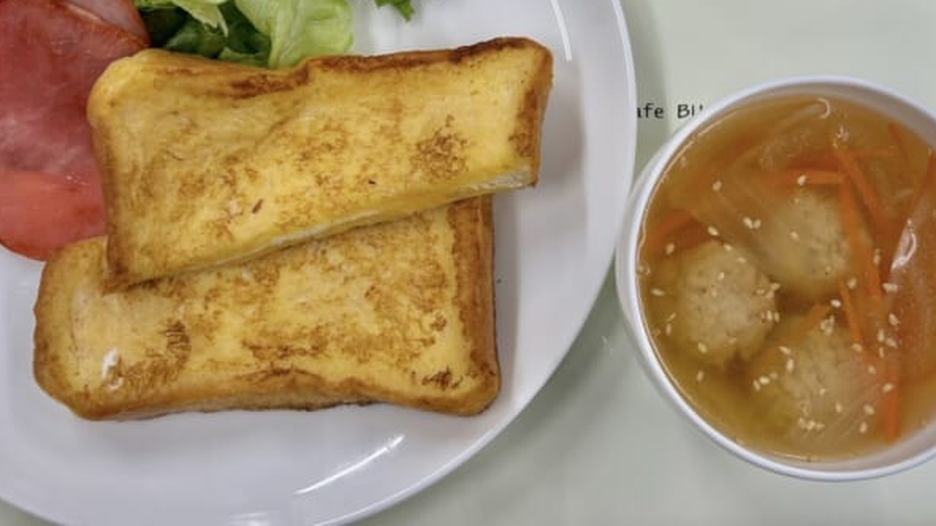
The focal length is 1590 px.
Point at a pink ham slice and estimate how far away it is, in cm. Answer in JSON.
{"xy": [19, 119], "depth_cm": 43.8}
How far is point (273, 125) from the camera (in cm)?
42.2
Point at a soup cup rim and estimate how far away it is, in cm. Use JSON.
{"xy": [637, 303], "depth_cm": 37.8}
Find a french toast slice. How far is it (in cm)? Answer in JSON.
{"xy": [284, 323], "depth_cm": 42.1}
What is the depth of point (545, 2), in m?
0.443
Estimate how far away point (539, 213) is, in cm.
43.5
